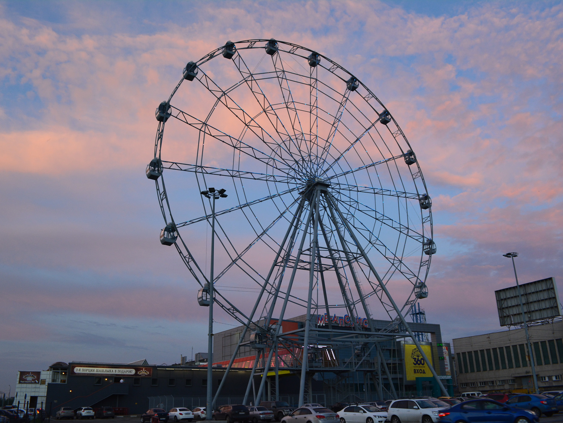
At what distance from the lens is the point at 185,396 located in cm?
5889

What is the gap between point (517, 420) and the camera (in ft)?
65.0

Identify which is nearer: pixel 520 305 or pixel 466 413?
pixel 466 413

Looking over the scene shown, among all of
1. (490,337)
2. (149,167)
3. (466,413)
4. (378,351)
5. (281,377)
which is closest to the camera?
(466,413)

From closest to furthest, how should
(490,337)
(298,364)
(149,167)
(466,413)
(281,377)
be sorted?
1. (466,413)
2. (149,167)
3. (298,364)
4. (281,377)
5. (490,337)

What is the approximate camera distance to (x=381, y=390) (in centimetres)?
4005

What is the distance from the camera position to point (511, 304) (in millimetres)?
72443

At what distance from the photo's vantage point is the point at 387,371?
39.9 m

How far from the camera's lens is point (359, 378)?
226ft

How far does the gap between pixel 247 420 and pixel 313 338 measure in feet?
25.0

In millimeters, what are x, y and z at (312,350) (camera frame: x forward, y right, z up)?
(44572, 2791, -12607)

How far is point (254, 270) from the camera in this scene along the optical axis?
35.3 metres

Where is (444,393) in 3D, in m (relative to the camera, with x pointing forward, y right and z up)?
(36.28, 12.00, -13.38)

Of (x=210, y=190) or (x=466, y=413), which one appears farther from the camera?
(x=210, y=190)

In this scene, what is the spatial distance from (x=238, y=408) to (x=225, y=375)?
304 centimetres

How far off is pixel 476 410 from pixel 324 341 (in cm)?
1923

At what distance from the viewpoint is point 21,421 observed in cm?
2777

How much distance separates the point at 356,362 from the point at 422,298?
9.18 meters

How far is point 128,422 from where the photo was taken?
4289 centimetres

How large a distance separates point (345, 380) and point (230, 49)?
1386 inches

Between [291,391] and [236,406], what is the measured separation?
109 ft

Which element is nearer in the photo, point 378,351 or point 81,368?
point 378,351

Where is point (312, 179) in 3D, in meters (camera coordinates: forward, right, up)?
(38.91, 2.46, 2.58)
